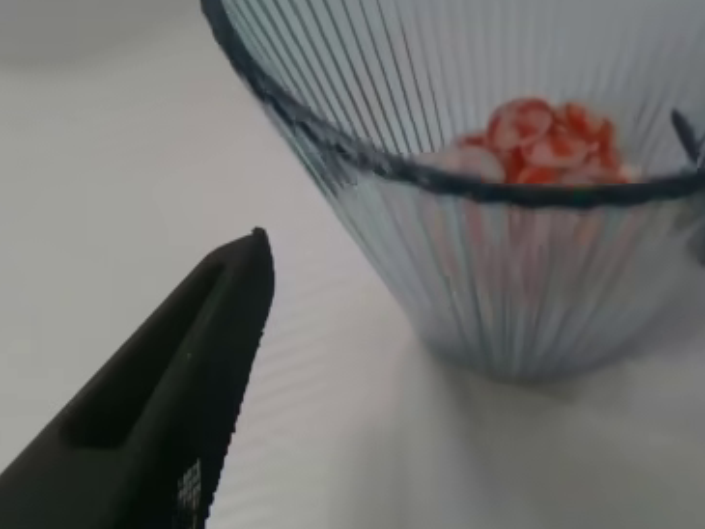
the spot at pixel (174, 230) camera depth: 193mm
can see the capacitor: false
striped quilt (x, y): striped quilt not found
the spot at pixel (66, 87) vs the spot at pixel (14, 338) nearer: the spot at pixel (14, 338)
the cup seen at (566, 188) depth: 55mm
